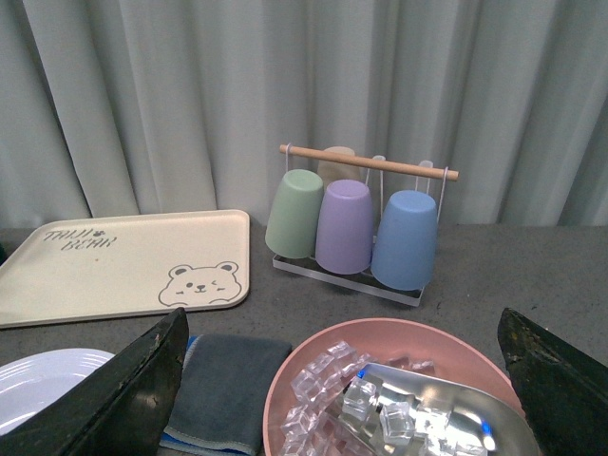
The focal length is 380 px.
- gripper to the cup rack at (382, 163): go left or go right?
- Right
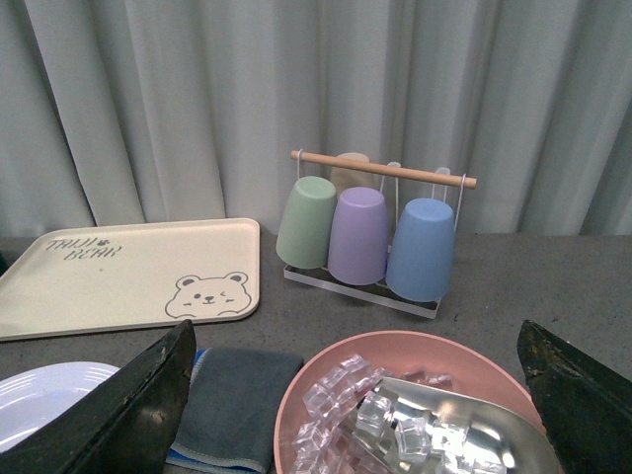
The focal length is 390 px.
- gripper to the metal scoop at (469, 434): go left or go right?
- Right
